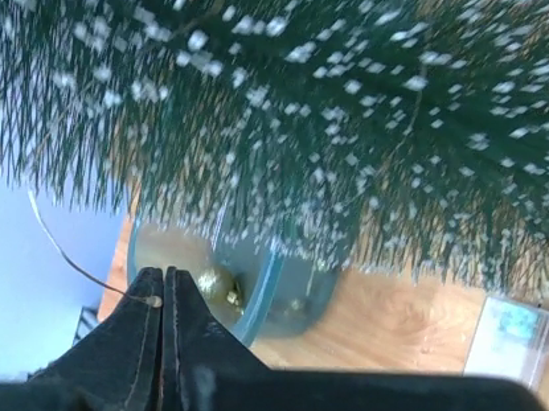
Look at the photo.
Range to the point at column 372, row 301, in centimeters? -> Roughly 41.4 centimetres
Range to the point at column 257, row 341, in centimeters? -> Roughly 50.4 centimetres
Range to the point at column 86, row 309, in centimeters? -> Roughly 87.1 centimetres
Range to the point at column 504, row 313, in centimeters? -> Roughly 32.7 centimetres
